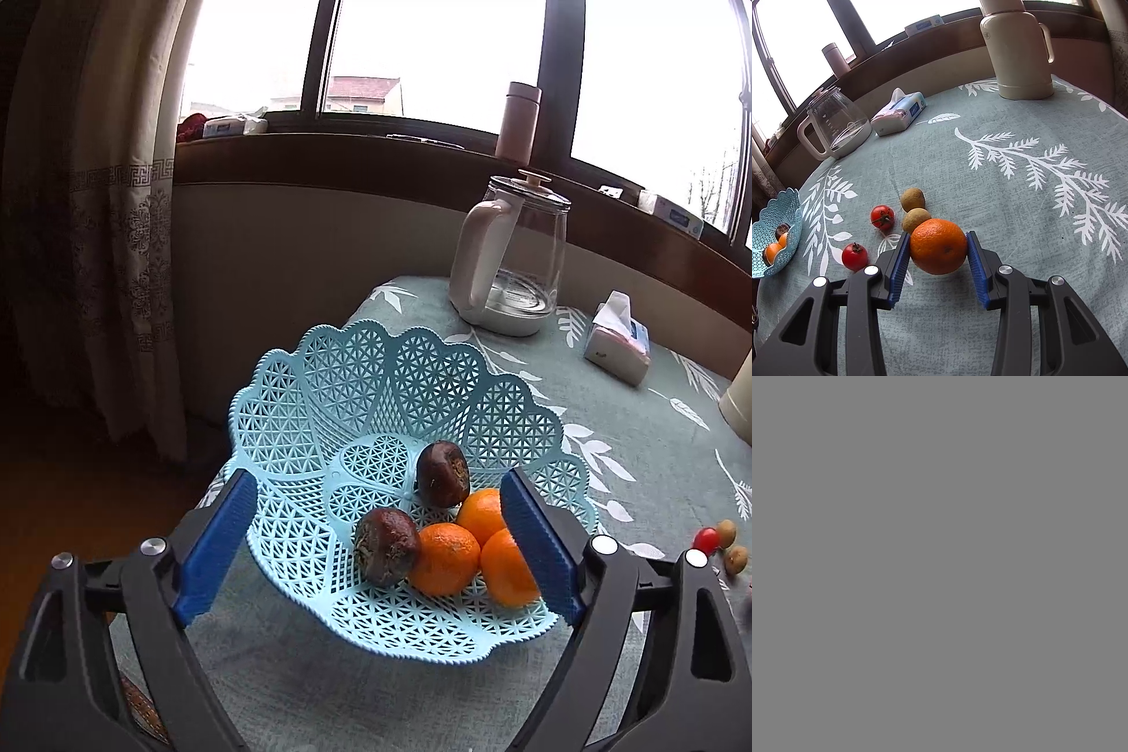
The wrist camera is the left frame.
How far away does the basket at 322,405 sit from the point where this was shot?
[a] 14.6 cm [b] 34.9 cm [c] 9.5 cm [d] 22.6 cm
d
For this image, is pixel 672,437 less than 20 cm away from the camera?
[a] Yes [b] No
b
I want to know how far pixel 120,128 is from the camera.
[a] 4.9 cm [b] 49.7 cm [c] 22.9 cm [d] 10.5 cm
b
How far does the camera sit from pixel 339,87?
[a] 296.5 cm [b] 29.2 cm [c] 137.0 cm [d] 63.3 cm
d
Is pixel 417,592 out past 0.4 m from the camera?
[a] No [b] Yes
a
